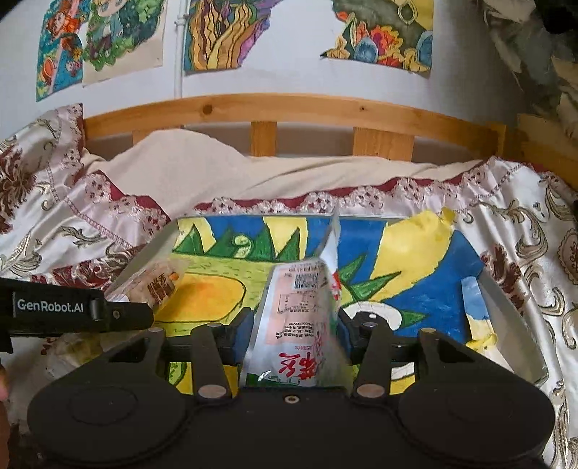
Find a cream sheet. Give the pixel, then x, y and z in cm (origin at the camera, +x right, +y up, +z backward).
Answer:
(224, 169), at (-11.1, 13.0, -42.0)

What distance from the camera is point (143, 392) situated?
0.161 feet

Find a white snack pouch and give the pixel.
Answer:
(296, 310)

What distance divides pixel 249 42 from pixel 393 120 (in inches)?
12.90

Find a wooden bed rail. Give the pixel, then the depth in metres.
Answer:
(289, 108), 0.437 metres

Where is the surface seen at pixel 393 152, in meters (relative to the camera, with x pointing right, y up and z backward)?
(0.190, 0.182, -0.461)

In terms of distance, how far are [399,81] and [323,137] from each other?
218 millimetres

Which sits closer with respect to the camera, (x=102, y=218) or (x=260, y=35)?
(x=102, y=218)

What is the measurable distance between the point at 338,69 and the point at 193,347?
1.805 feet

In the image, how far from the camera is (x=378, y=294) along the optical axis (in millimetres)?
249

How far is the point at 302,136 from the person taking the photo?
46.3 cm

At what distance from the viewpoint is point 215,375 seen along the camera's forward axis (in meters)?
0.06

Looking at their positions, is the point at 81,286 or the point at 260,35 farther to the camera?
the point at 260,35

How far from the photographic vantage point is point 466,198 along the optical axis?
345mm

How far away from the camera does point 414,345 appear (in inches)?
3.38

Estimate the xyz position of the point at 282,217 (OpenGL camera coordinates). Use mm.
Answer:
(-13, 40, -341)

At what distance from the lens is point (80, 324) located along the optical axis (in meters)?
0.09

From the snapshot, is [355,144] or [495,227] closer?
[495,227]

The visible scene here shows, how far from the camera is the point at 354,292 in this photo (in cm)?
25.4

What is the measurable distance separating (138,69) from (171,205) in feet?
1.26
